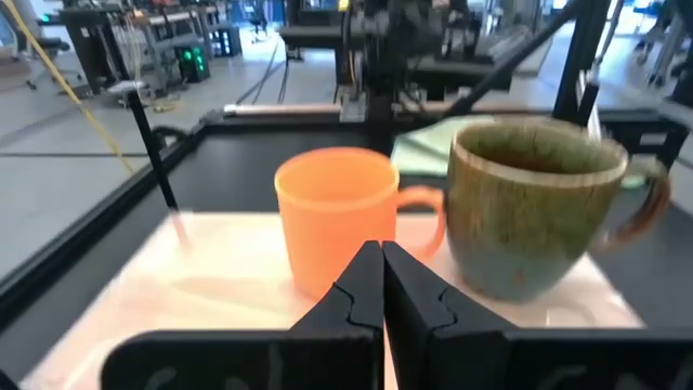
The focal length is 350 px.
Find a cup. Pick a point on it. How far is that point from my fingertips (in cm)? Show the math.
Where the fingertips would meet: pixel (381, 259), depth ≈ 11.0 cm
Cup: pixel (509, 238), depth ≈ 17.9 cm
Ahead = object depth - fingertip depth = 17.9 - 11.0 = 6.9 cm
Right of the fingertips ≈ 7.2 cm
Down from the fingertips ≈ 0.2 cm
Straight-line distance = √(ahead² + right² + down²) = √(6.9² + 7.2² + 0.2²) = 10.0 cm
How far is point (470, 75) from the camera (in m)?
0.796
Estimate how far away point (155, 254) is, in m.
0.290
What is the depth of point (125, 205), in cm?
43.8
